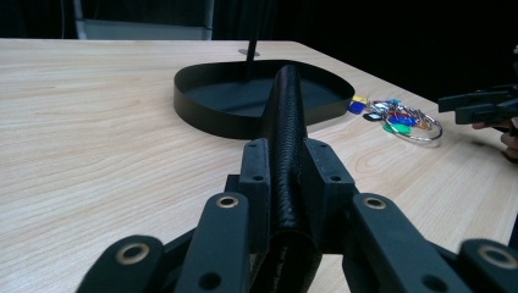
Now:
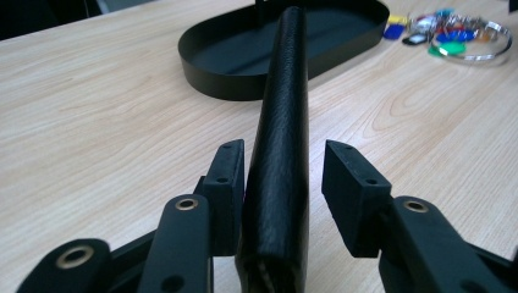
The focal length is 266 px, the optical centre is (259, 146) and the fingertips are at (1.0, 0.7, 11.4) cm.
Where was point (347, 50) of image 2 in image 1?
[321, 113]
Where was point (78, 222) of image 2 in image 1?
[39, 226]
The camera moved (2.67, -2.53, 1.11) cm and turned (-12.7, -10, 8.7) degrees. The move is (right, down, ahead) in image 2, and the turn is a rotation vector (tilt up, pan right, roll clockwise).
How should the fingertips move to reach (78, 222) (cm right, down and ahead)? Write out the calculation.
Match in image 1: (39, 226)
Lens distortion: small
With the camera's turn undone = (39, 226) rotated by (12.7, 10, -8.7) degrees = (124, 184)
Disparity in x = 124 - 78 = 46 px
Pixels from centre = 124 - 259 = -135 px
Depth = (focal length × move right - pixels from centre × move ahead) / disparity = (266 × 2.67 - (-135) × 1.11) / 46 = (710.22 - (-149.85)) / 46 = 860.07 / 46 = 18.7 cm
Right of the camera = (x - centre x) × depth / focal length = (78 - 259) × 18.7 / 266 = -12.7 cm
Down from the camera = (y - centre y) × depth / focal length = (222 - 146) × 18.7 / 266 = 5.3 cm
From the fingertips = (right, down, depth) - fingertips = (-12.7, 5.3, 18.7) - (1.0, 0.7, 11.4) = (-13.7, 4.6, 7.3) cm
Between the fingers? no
